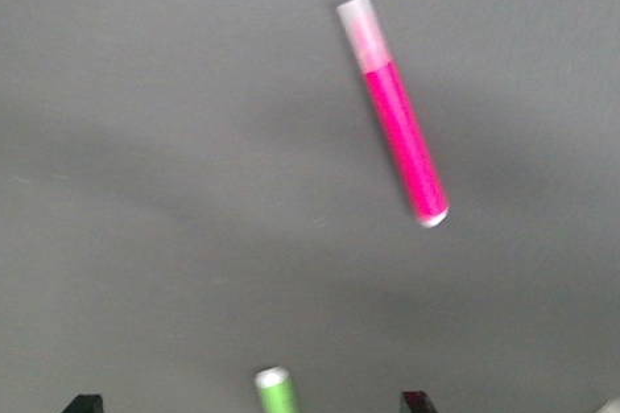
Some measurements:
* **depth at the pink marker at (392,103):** 10.8 inches
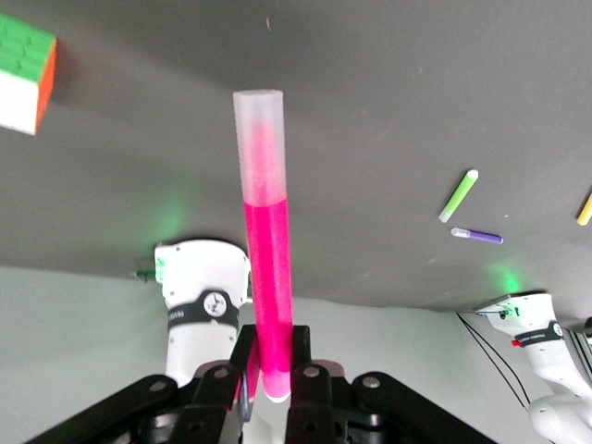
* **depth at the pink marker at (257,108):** 4.2 inches
